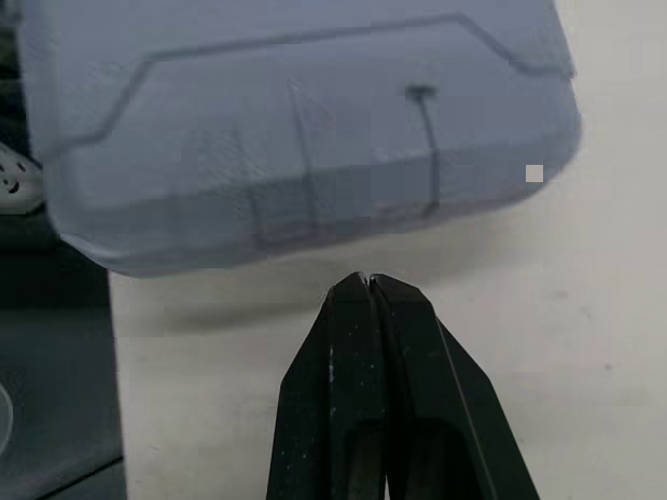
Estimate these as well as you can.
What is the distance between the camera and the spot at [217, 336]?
11.6 centimetres.
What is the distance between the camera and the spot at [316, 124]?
7.5 centimetres.
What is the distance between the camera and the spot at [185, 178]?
7.3 centimetres.
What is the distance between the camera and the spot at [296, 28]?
7.6 centimetres.
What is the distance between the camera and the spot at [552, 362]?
12.3 centimetres.
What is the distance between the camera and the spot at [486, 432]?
5.7 centimetres.
